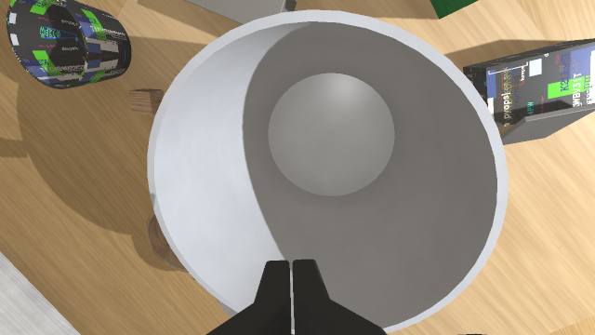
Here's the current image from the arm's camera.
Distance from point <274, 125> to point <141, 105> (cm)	15.3 centimeters
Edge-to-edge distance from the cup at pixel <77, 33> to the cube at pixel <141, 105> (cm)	2.5 centimeters
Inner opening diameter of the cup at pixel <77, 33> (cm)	8.2 centimeters
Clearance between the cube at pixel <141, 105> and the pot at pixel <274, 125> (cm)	11.7 centimeters
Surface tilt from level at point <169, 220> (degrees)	86 degrees
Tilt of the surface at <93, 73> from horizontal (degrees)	84 degrees
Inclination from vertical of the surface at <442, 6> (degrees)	0 degrees
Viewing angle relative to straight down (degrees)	23 degrees
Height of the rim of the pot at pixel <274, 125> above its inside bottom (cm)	16.4 centimeters
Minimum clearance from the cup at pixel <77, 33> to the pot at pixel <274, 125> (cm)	14.9 centimeters
